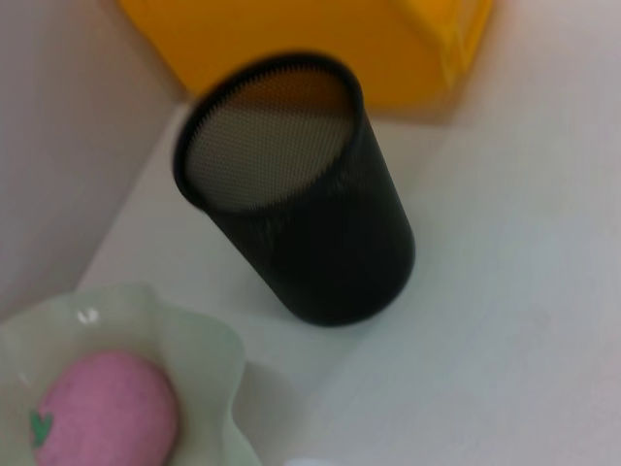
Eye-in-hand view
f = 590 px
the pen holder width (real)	0.074 metres
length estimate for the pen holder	0.127 metres
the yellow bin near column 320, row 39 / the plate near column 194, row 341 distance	0.171 metres
